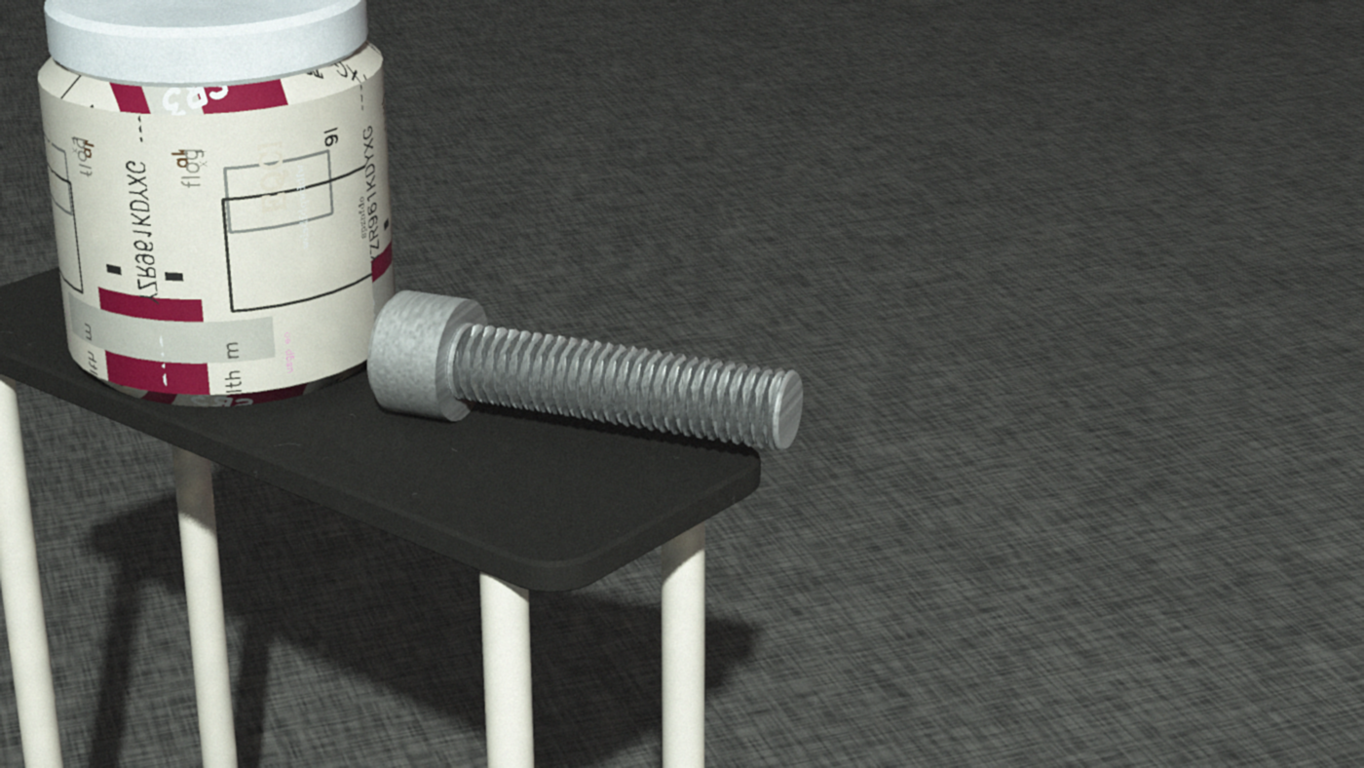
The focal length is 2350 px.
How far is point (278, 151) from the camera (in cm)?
57.8
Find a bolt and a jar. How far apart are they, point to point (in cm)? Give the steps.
Bolt: pixel (568, 377), depth: about 57.4 cm
Jar: pixel (217, 193), depth: about 57.7 cm
Offset across the image: about 9.7 cm
Depth offset = 57.7 - 57.4 = 0.3 cm
Total distance = sqrt(offset across the image^2 + depth offset^2) = sqrt(9.7^2 + 0.3^2) = 9.7 cm
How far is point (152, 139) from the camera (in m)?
0.572
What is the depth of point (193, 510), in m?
0.729
